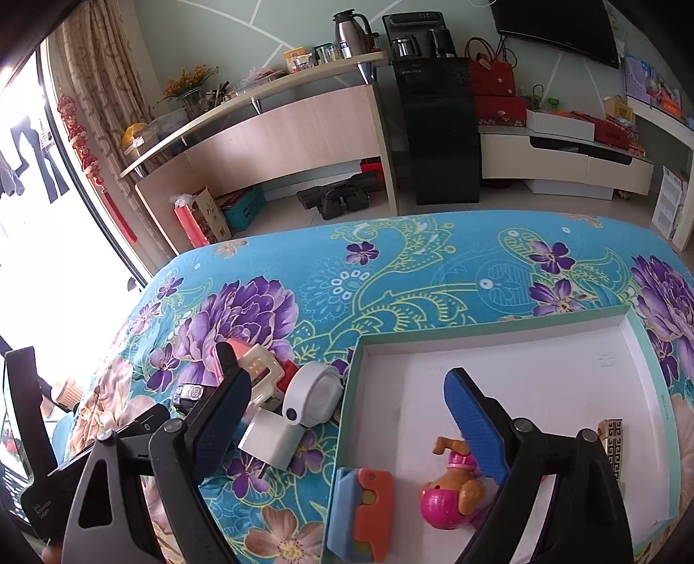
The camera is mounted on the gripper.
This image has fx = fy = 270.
Operator: How much distance separates the camera from the spot at pixel column 430, row 303 (centimetres)? Digits only.
Robot: 26.4
Operator: the spot at pixel column 362, row 355 or the spot at pixel column 164, row 243 nearer to camera
Robot: spot at pixel column 362, row 355
Operator: Estimate depth: the spot at pixel column 243, row 173. [centimetres] Digits only.
Robot: 139.9
Operator: For my depth test, please say which of the spot at pixel column 391, row 445 and the spot at pixel column 198, row 212 is the farther object.
Robot: spot at pixel column 198, row 212
Operator: Checking: how far is the spot at pixel column 193, row 156 from my camera right now (centimetres)? Digits only.
Robot: 130.3
